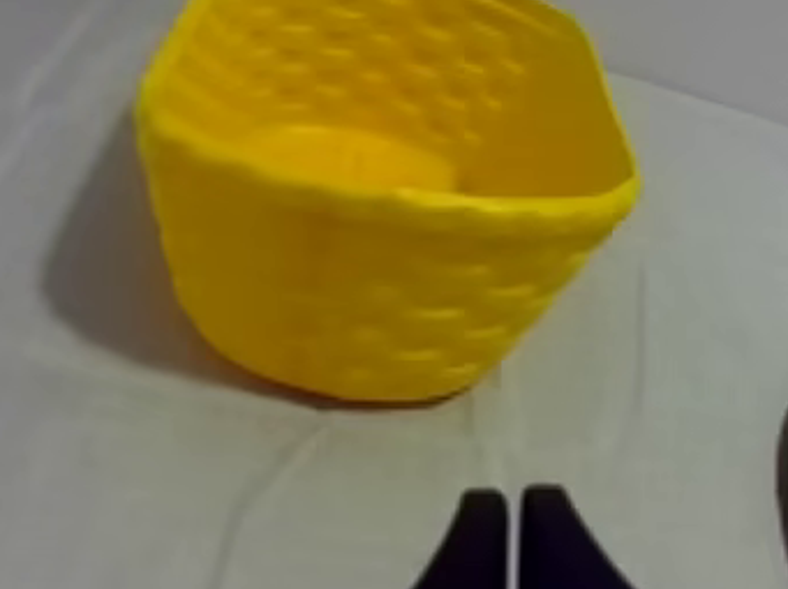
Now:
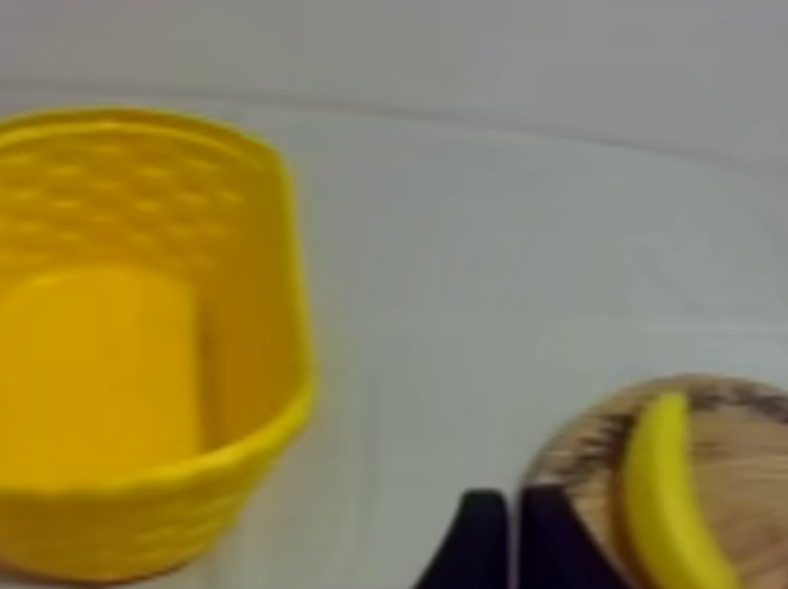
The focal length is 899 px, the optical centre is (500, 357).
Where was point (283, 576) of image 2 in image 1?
[543, 438]
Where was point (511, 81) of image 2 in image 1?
[760, 66]
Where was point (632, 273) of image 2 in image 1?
out of view
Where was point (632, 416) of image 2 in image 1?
out of view
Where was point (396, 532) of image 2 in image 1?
[666, 421]
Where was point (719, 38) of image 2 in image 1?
out of view
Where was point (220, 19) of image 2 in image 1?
out of view
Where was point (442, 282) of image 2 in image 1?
[701, 221]
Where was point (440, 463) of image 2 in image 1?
[708, 368]
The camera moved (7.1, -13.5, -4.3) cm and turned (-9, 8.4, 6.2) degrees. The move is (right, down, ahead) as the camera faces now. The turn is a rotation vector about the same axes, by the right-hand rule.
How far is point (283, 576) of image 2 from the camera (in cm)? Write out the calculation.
Match in image 1: (543, 438)
Lens distortion: too large to triangulate
Depth: about 43.2 cm
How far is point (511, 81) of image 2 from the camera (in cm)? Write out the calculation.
Match in image 1: (760, 66)
Lens distortion: too large to triangulate
Depth: about 69.3 cm
